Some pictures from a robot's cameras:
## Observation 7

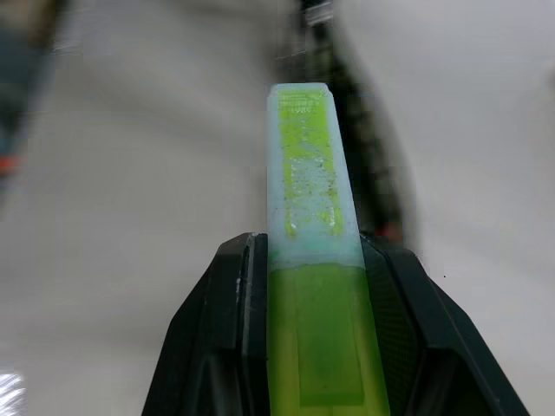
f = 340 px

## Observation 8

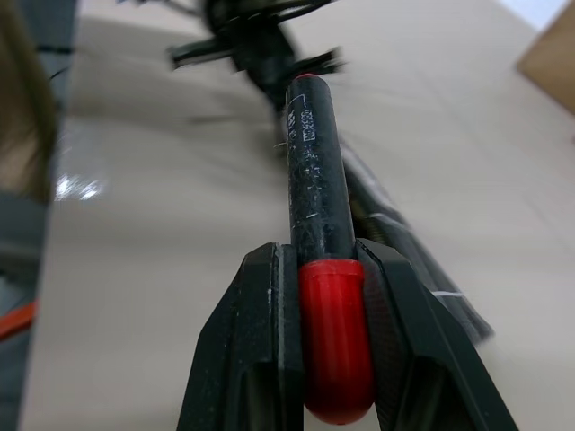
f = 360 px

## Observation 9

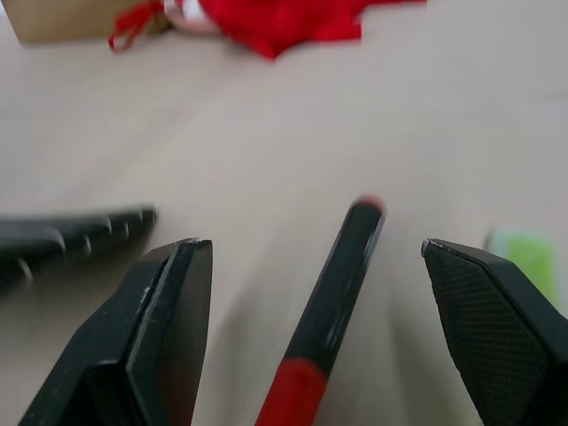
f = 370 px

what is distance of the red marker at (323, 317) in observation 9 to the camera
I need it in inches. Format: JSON {"value_in": 5.0}
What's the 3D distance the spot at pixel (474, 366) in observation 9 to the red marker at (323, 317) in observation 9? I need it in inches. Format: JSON {"value_in": 2.2}
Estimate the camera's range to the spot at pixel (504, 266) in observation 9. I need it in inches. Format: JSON {"value_in": 2.9}
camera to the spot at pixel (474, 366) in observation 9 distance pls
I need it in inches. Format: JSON {"value_in": 3.0}
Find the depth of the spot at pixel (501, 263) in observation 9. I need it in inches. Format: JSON {"value_in": 3.0}
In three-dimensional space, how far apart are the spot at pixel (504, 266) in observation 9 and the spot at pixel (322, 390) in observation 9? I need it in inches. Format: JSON {"value_in": 2.7}
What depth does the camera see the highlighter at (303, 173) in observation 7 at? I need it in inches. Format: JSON {"value_in": 3.9}
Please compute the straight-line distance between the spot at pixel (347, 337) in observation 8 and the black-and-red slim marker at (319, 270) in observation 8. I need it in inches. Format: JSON {"value_in": 0.6}
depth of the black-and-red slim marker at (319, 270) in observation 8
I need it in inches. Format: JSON {"value_in": 3.2}
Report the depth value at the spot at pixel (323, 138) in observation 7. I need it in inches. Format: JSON {"value_in": 4.3}
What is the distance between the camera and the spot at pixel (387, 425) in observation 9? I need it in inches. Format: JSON {"value_in": 4.6}
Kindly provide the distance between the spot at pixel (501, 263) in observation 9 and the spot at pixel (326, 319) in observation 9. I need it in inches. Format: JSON {"value_in": 2.5}
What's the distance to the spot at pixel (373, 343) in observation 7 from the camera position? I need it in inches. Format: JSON {"value_in": 2.9}
